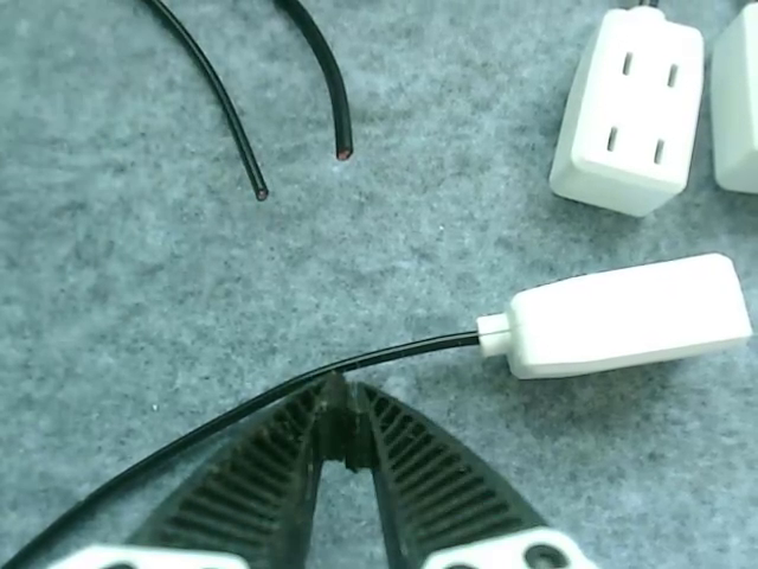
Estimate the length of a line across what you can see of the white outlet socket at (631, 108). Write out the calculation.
Actual size ~ 3.2 cm
Opposite edges: (569, 94), (697, 123)
Apparent size = sqrt((697 - 569)**2 + (123 - 94)**2) = 131 px
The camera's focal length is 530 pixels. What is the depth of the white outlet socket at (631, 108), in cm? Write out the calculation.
Distance = focal length * actual size / apparent size = 530 * 3.2 / 131 = 12.9 cm
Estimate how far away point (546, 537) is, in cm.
7.7
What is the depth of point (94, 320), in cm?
14.6
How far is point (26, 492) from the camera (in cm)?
13.8
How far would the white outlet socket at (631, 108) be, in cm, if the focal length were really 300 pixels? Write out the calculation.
Distance = focal length * actual size / apparent size = 300 * 3.2 / 131 = 7.3 cm
